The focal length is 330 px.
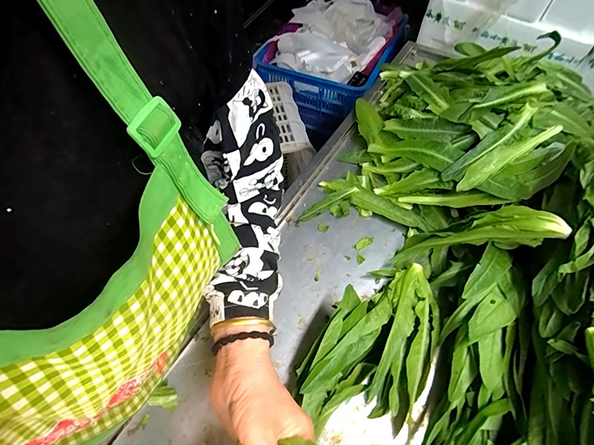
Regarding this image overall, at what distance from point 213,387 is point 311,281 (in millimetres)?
212

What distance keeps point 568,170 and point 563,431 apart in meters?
0.29

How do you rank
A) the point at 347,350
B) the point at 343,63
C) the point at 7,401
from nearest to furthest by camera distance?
the point at 7,401, the point at 347,350, the point at 343,63

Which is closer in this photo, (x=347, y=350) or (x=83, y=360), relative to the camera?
(x=83, y=360)

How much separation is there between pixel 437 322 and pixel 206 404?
0.30 m

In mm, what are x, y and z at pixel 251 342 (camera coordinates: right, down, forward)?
(-41, 110, 297)

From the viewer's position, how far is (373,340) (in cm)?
38.4

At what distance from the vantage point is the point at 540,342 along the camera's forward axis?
0.34 m

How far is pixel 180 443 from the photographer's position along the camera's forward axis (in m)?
0.36

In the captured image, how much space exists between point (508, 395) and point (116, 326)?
0.38 meters

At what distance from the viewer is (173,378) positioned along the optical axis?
15.60 inches

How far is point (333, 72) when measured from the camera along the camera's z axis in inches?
45.83

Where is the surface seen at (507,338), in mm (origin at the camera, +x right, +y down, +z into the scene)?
(242, 134, 374)

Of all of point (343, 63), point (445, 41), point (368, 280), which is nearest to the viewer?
point (368, 280)

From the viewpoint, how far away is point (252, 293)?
317 mm

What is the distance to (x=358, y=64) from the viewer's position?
1.21 meters

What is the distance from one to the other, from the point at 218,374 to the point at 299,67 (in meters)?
1.15

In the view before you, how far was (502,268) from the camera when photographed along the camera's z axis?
405 mm

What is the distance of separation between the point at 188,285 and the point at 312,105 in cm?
109.4

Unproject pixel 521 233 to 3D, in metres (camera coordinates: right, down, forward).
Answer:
(0.262, 0.013, 0.380)

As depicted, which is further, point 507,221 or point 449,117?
point 449,117

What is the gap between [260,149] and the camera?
0.34 meters

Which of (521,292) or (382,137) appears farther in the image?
(382,137)
